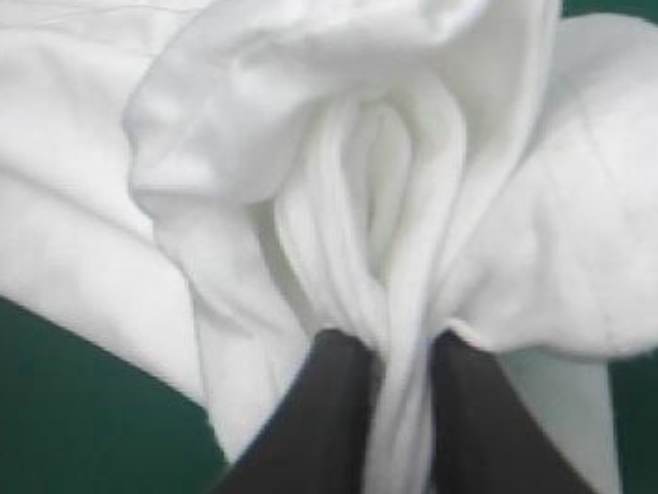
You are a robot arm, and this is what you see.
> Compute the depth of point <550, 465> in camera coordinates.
About 0.087 m.
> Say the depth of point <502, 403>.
About 0.098 m.
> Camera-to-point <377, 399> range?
About 0.111 m.
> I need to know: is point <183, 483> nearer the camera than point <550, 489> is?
No.
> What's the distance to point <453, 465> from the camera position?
About 0.093 m.
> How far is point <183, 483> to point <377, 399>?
About 0.250 m.
